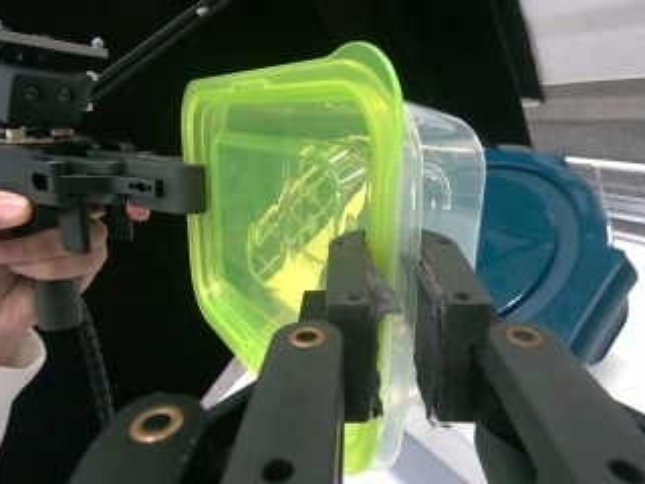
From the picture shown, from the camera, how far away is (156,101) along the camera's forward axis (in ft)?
3.569

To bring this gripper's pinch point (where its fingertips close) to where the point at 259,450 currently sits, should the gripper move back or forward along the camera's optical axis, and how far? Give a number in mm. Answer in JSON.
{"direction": "back", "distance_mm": 65}

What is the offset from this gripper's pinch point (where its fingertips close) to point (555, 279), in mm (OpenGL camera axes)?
(79, -9, -62)

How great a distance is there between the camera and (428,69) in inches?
55.82

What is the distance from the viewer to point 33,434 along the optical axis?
1152 mm

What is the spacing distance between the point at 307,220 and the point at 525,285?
0.313 ft

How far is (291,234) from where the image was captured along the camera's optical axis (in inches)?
7.30

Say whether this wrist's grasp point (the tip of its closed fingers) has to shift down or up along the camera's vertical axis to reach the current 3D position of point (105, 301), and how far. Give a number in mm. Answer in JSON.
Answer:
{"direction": "down", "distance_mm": 145}

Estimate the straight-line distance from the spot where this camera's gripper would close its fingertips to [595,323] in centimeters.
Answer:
10.2

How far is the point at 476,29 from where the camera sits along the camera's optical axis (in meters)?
1.359

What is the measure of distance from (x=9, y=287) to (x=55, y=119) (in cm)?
10.5

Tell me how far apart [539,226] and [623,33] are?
1.589 metres

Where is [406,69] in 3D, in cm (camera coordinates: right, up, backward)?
(27.3, 55.9, -140.3)

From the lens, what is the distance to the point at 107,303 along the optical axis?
1156 millimetres

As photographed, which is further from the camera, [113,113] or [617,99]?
[617,99]

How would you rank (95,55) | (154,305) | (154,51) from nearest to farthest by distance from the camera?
(95,55), (154,51), (154,305)

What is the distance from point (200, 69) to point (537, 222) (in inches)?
43.05

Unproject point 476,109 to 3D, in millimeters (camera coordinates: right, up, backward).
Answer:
(550, 470, -1523)

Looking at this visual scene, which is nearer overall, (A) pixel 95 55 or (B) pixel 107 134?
(A) pixel 95 55

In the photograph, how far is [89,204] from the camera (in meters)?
0.233

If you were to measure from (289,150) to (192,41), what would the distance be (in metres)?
1.061

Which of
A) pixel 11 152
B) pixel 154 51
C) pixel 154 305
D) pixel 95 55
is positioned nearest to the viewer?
pixel 11 152

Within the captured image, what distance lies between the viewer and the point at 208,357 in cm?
136.5

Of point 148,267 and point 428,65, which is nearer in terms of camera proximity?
point 148,267

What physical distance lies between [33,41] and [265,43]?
3.477 ft

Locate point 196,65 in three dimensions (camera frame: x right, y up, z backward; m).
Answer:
(-0.312, 0.441, -1.113)

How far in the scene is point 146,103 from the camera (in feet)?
3.532
